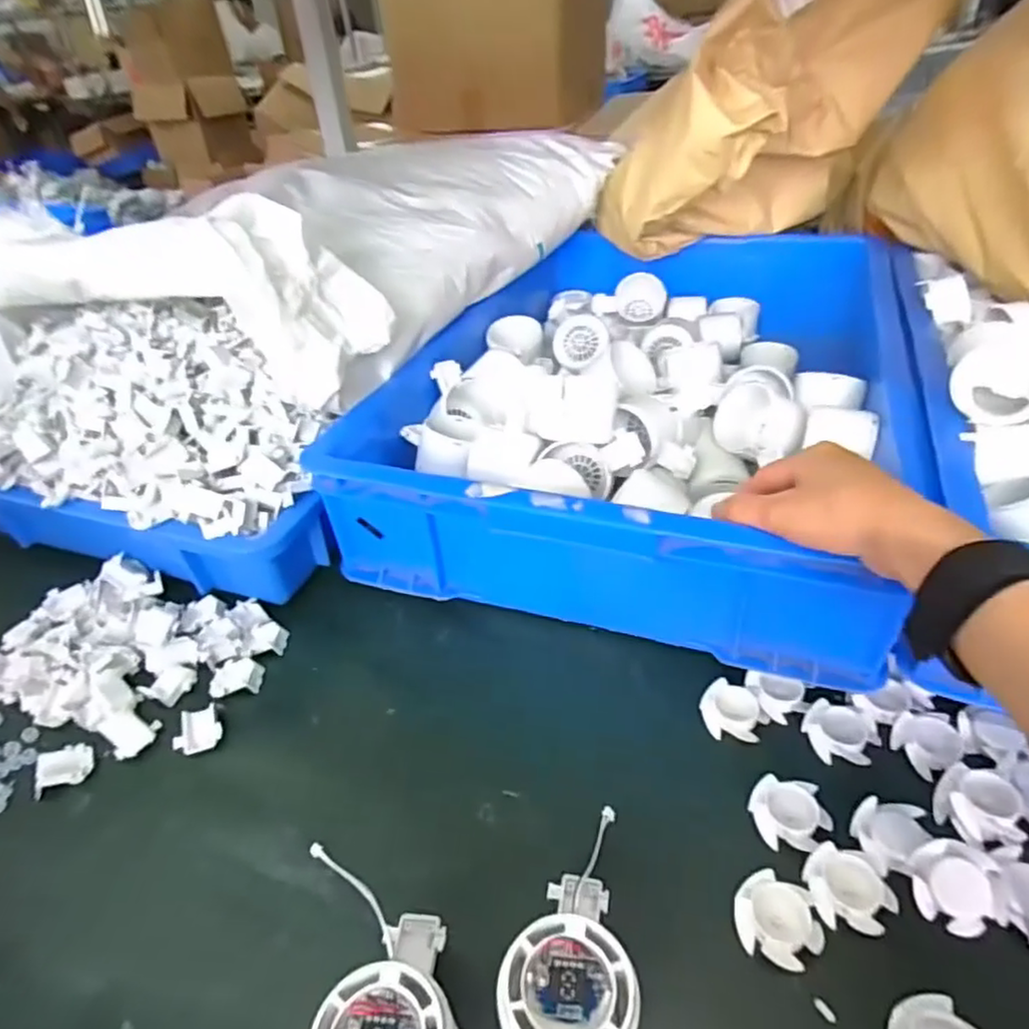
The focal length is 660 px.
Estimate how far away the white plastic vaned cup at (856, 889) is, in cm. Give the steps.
Edge pixels: (816, 847), (880, 936)
Physical span ~ 5.5 cm
Apparent span = sqrt((880 - 816)**2 + (936 - 847)**2) = 110 px
Distance = focal length * physical span / apparent span = 660 * 5.5 / 110 = 33.0 cm
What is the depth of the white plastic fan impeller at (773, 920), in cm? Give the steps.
Edge pixels: (772, 870), (772, 963)
Physical span ~ 4.6 cm
Apparent span = 963 - 870 = 93 px
Distance = focal length * physical span / apparent span = 660 * 4.6 / 93 = 32.6 cm
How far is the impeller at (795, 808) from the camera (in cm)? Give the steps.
Edge pixels: (749, 812), (828, 813)
Physical span ~ 4.4 cm
Apparent span = sqrt((828 - 749)**2 + (813 - 812)**2) = 79 px
Distance = focal length * physical span / apparent span = 660 * 4.4 / 79 = 36.8 cm
